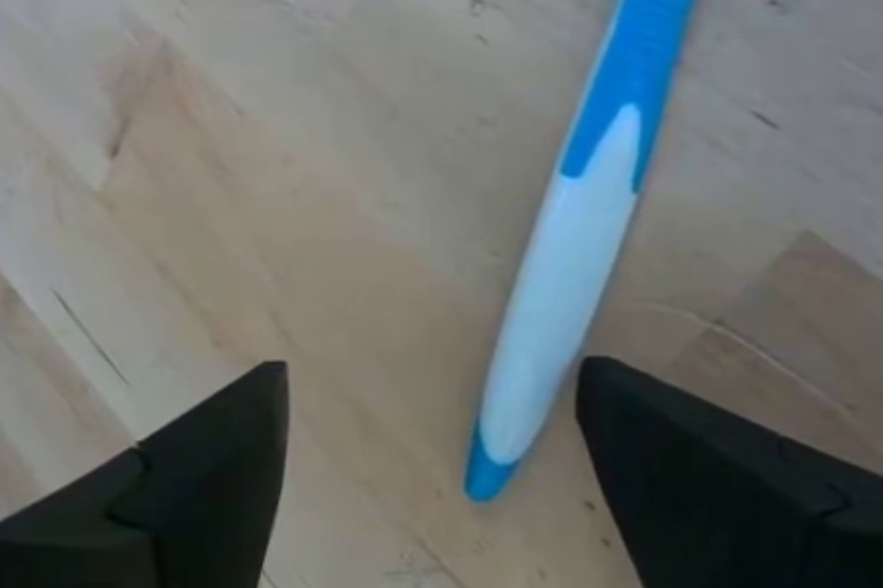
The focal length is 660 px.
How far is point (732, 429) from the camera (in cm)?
8.0
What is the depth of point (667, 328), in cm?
10.0
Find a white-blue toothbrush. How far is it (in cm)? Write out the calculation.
Pixel: (574, 257)
Endpoints: (546, 194), (628, 222)
Size in the image = sqrt((628 - 546)**2 + (222 - 194)**2) = 87 px
Physical size ~ 1.3 cm
Depth = focal length * physical size / size in the image = 660 * 1.3 / 87 = 9.9 cm
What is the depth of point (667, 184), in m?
0.10
